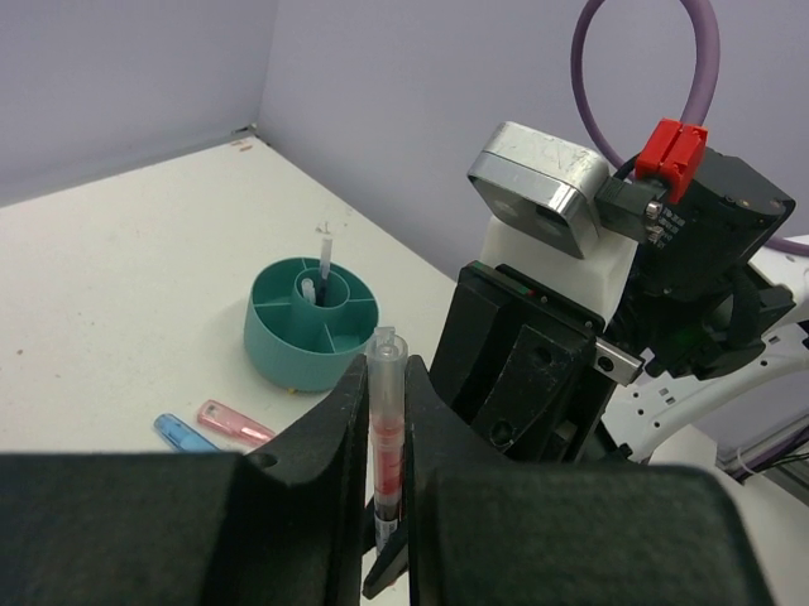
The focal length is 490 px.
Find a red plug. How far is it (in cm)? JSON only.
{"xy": [670, 149], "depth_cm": 14.9}
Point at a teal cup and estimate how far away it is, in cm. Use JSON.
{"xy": [288, 356], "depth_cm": 52.1}
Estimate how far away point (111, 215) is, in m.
0.667
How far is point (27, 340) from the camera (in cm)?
51.0
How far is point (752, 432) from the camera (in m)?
0.742
